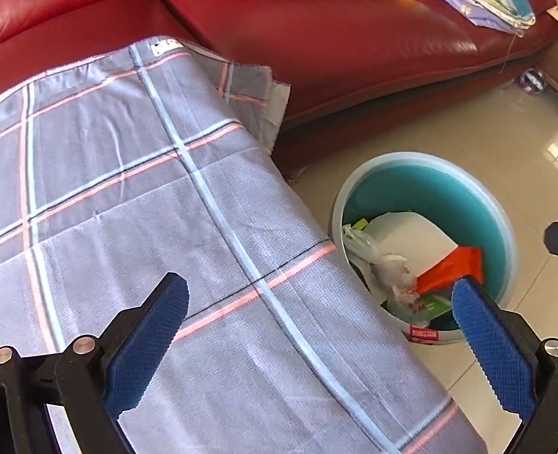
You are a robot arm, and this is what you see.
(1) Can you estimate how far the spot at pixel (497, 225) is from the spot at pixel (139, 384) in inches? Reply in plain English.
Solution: Around 16.4 inches.
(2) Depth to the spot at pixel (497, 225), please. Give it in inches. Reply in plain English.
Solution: Depth: 13.8 inches.
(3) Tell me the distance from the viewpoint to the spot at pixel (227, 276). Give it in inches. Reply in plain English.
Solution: 9.4 inches from the camera.
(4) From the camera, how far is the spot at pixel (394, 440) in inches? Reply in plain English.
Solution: I'd say 7.3 inches.
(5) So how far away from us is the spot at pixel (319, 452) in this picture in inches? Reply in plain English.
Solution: Approximately 7.1 inches.
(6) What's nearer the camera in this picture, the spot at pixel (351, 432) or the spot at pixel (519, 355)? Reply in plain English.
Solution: Going with the spot at pixel (519, 355).
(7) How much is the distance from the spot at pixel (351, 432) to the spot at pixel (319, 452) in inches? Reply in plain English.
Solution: 1.0 inches or so.
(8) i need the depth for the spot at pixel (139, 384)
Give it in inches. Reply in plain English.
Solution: Close to 3.0 inches.
